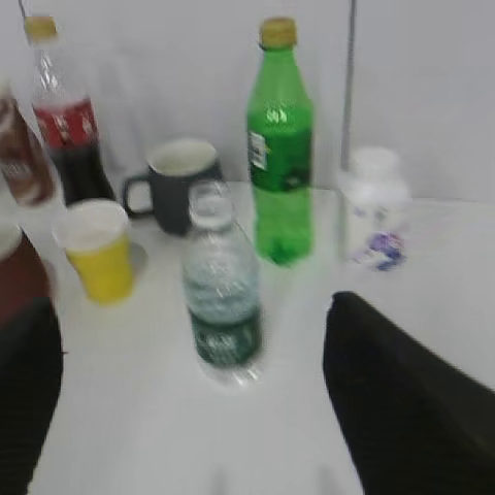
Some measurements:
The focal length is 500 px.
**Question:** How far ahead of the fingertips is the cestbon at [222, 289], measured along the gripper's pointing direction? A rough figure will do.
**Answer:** approx. 20 centimeters

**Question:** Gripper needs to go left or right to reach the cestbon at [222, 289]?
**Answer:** right

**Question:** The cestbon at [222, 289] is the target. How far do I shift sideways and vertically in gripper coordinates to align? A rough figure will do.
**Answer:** 2 centimeters right and 11 centimeters down

